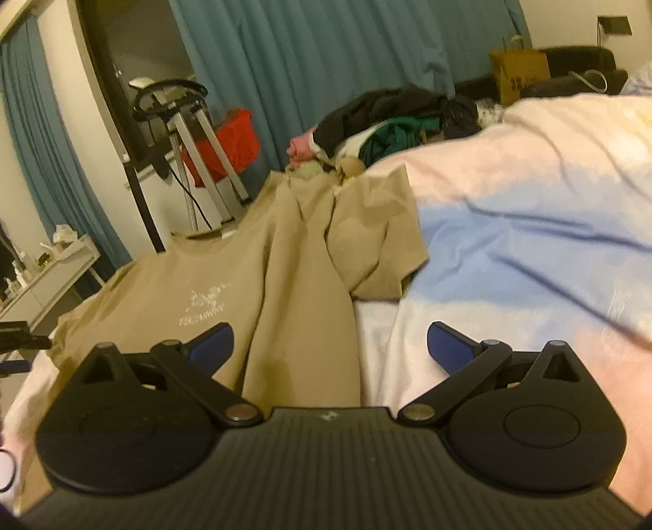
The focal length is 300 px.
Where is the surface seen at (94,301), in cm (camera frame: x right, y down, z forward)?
(-38.0, 7.7, 37.1)

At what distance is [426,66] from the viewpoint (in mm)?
1170

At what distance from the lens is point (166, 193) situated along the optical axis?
56.87 inches

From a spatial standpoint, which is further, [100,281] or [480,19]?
[100,281]

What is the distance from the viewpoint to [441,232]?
0.258 meters

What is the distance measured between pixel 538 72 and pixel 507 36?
414 millimetres

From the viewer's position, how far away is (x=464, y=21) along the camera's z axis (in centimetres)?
108.2

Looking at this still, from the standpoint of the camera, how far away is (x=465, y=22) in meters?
1.083

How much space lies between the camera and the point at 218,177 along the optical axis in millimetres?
1119

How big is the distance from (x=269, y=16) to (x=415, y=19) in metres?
0.680

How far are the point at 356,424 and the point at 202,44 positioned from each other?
59.61 inches

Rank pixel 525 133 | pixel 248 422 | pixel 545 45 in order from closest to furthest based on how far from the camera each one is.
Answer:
pixel 248 422 < pixel 525 133 < pixel 545 45

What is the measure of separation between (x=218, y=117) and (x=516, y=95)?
4.435ft

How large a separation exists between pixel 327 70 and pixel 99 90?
135.1 centimetres

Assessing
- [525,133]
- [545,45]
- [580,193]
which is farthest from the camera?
[545,45]

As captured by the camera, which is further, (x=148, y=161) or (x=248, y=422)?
(x=148, y=161)

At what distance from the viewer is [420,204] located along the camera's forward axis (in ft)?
1.024

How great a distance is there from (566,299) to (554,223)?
0.089 metres

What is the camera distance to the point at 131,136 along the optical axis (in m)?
1.387

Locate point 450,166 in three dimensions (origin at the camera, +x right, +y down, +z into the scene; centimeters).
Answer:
(14.9, -10.8, 34.5)

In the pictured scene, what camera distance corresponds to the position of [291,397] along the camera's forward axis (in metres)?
0.167

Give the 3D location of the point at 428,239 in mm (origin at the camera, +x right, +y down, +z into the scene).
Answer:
(86, -13, 256)

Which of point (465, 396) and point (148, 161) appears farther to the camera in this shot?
point (148, 161)
